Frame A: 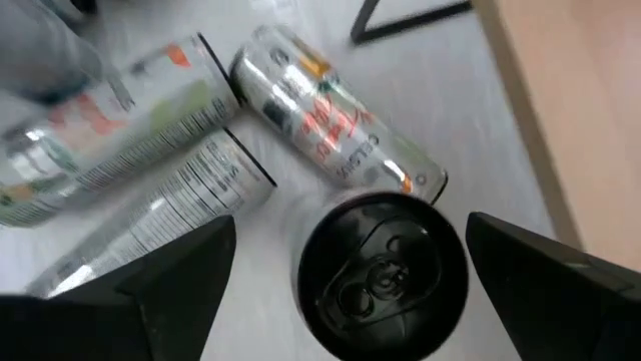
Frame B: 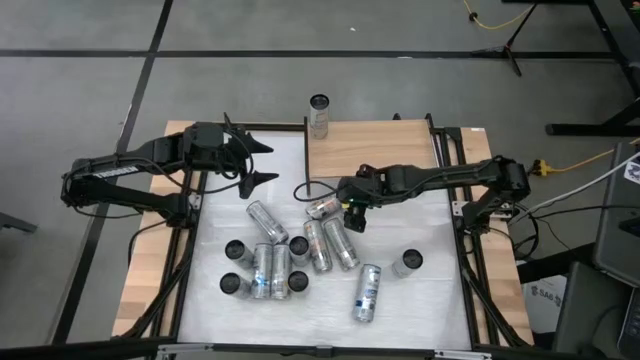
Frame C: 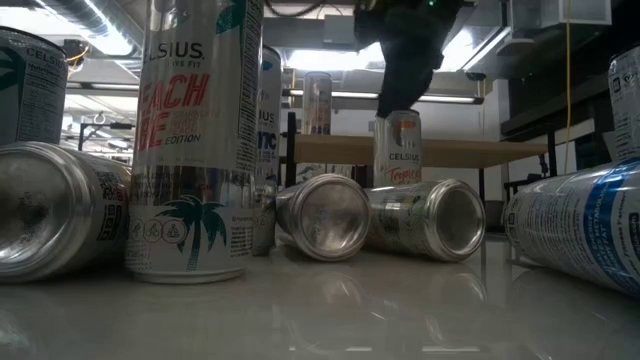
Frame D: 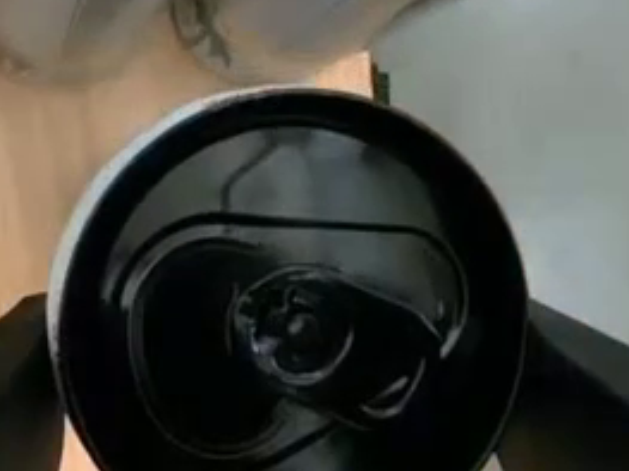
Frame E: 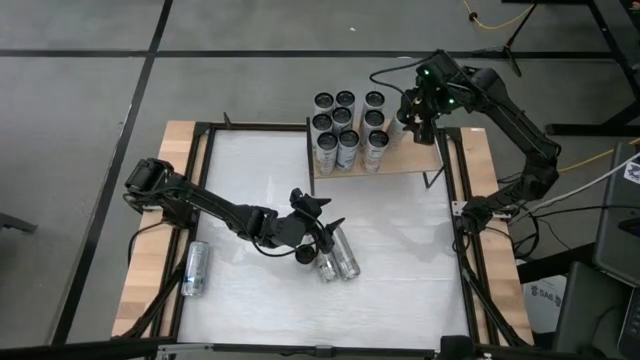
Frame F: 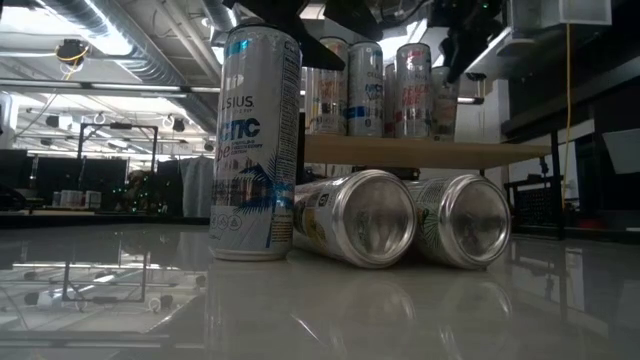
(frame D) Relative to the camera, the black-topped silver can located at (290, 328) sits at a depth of 94 mm.
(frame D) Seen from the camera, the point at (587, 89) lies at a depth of 1380 mm.
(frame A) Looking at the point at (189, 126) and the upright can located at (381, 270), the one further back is the point at (189, 126).
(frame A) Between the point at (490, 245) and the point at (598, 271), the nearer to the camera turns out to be the point at (598, 271).
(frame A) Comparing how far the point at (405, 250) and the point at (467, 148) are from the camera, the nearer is the point at (405, 250).
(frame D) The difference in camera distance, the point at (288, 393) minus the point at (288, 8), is -89 mm.
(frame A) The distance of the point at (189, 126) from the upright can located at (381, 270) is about 153 mm.
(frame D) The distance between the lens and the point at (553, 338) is 93 mm.
